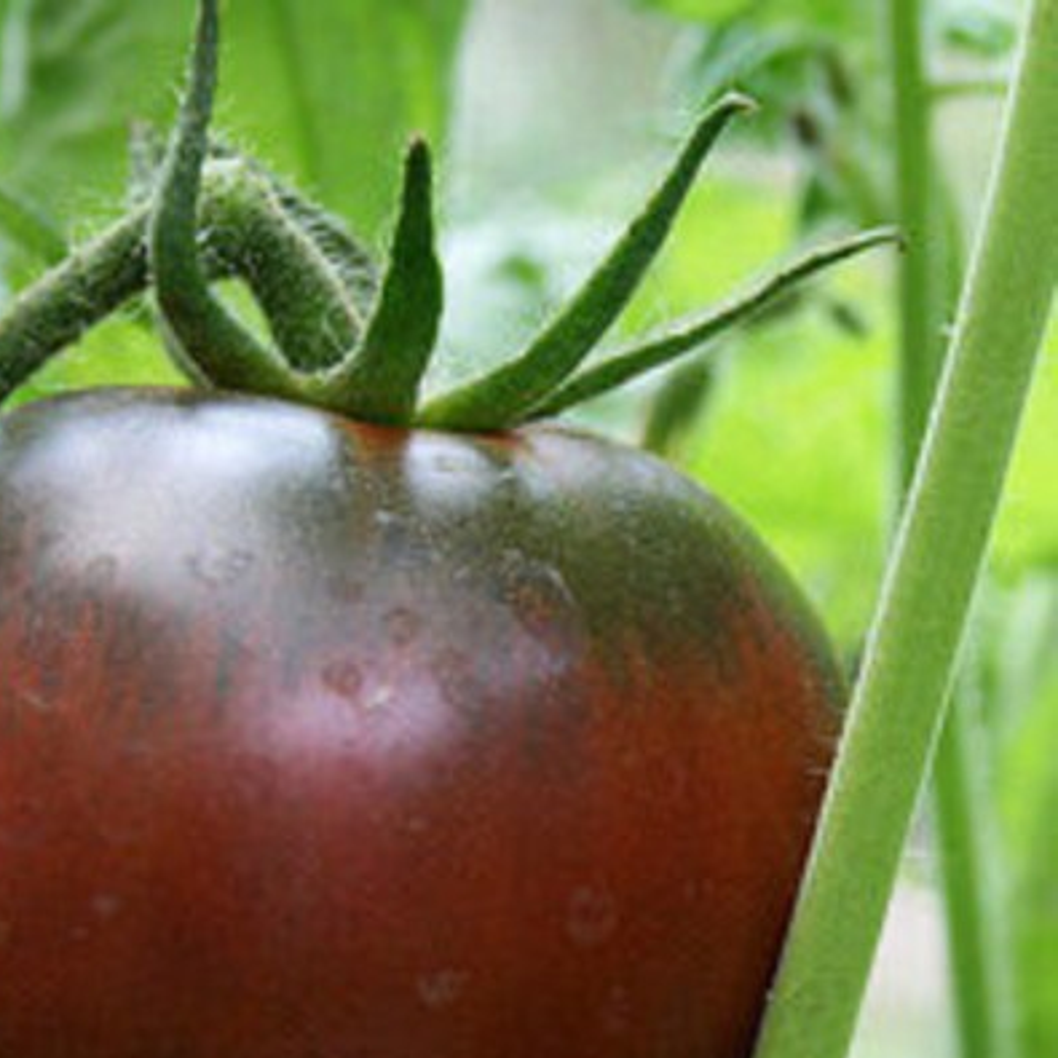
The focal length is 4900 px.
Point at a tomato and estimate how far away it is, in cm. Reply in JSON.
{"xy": [293, 842], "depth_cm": 33.7}
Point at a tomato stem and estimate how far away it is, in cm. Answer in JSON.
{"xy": [76, 309], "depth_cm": 36.8}
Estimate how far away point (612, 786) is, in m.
0.34
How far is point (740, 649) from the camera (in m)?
0.35
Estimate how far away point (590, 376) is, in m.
0.36
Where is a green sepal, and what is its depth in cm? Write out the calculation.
Pixel: (703, 325)
Opposite edges: (529, 416), (893, 229)
Size in pixels = sqrt((893 - 529)**2 + (416 - 229)**2) = 409 px
Actual size ~ 3.0 cm
Distance from the camera = focal length * actual size / size in pixels = 4900 * 3.0 / 409 = 35.9 cm
